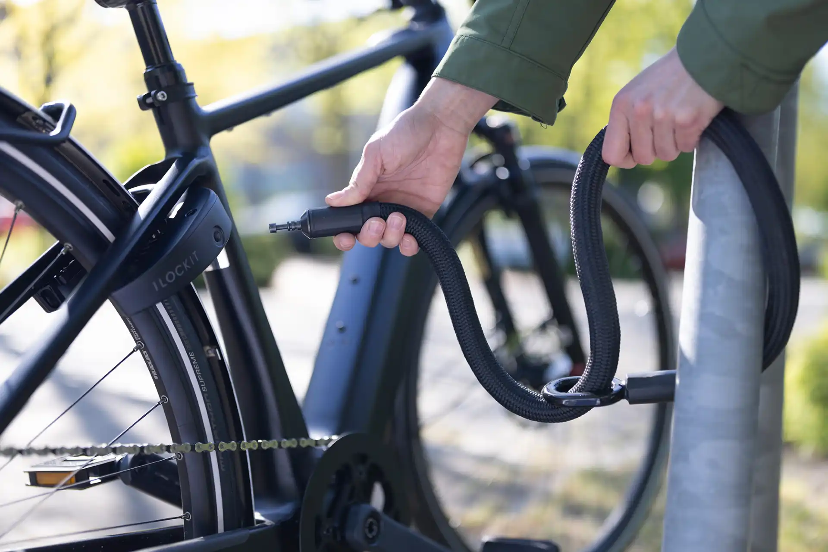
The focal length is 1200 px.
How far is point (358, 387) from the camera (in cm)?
130.3
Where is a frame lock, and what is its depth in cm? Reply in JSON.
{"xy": [176, 251], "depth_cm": 102.3}
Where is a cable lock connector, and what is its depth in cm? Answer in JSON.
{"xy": [331, 220], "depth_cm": 107.5}
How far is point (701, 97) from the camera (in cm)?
89.3
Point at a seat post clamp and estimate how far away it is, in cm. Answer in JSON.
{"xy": [165, 96], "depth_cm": 113.5}
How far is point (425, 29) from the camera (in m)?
1.448
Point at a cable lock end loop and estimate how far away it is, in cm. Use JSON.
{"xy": [580, 398], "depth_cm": 98.8}
